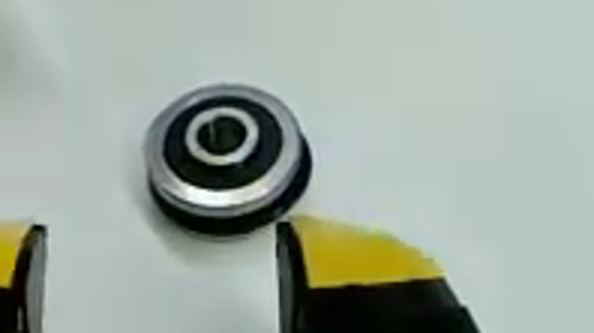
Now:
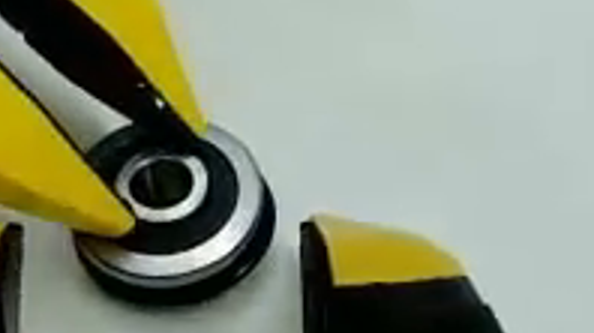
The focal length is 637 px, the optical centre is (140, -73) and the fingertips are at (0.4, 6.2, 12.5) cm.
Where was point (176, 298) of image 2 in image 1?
[230, 227]
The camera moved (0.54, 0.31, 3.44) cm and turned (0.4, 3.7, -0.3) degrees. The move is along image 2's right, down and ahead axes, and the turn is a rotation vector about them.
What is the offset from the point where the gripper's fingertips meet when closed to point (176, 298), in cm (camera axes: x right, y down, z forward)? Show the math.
Same point in image 1: (230, 227)
Lens distortion: too large to triangulate
Estimated depth ≈ 11.4 cm
Right of the camera ≈ 0.7 cm
Down from the camera ≈ 7.6 cm
Offset = (right, down, depth) - fingertips = (0.7, 7.6, 11.4) - (0.4, 6.2, 12.5) = (0.3, 1.4, -1.1) cm
Between the fingers? maybe
